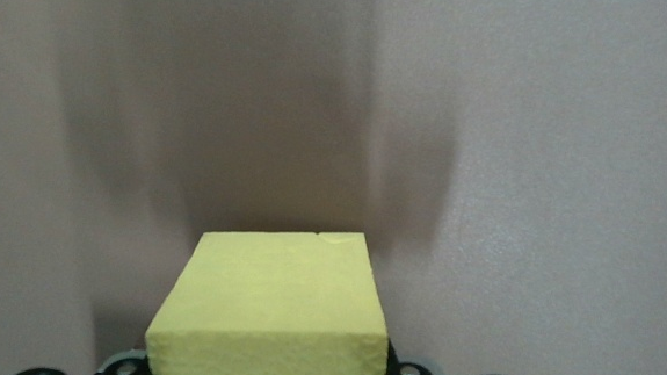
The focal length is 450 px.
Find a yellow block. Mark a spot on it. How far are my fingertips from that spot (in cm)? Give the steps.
Where the fingertips would meet: at (280, 344), depth ≈ 16.4 cm
Yellow block: at (267, 337), depth ≈ 10.5 cm
Forward = object depth - fingertip depth = 10.5 - 16.4 = -5.9 cm
Right of the fingertips ≈ 0.1 cm
Down from the fingertips ≈ -2.4 cm
Straight-line distance = √(forward² + right² + down²) = √((-5.9)² + 0.1² + (-2.4)²) = 6.4 cm
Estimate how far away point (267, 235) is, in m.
0.16
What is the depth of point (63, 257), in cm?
19.1
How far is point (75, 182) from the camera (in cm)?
18.1
